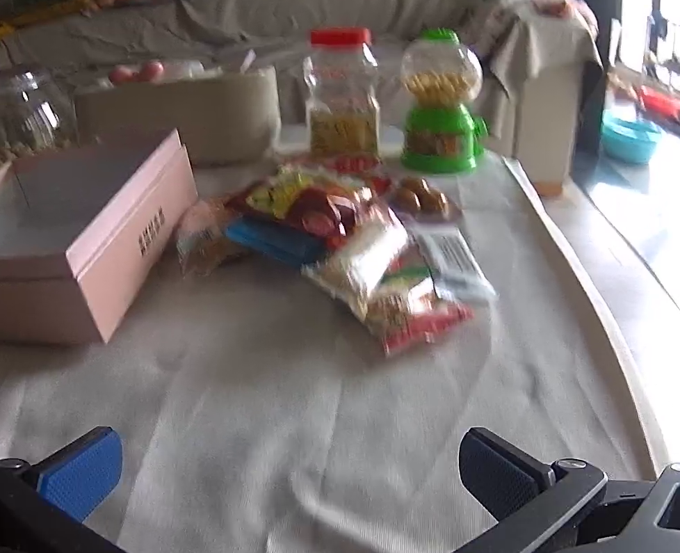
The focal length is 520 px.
What's the 3D distance the surface at [614, 367] to the green candy dispenser seen at [443, 106]?
=> 33.4cm.
Say the depth of the surface at [187, 325].
=> 32.8cm.
The green candy dispenser seen at [443, 106] or the surface at [638, 3], farther from camera?
=> The surface at [638, 3].
how far away is the red-lidded jar seen at [342, 96] from the camera in this shot
=> 52.5cm.
I want the one farther from the camera, the surface at [614, 367] or the surface at [647, 225].
=> The surface at [647, 225].
